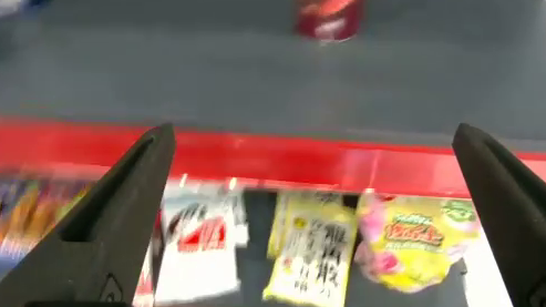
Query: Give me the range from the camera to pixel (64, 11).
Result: 416 mm
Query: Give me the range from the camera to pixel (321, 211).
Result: 689 mm
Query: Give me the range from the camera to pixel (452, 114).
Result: 279 mm
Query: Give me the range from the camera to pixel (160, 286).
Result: 623 mm
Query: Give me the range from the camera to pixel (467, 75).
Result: 316 mm
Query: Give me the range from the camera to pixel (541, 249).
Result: 79 mm
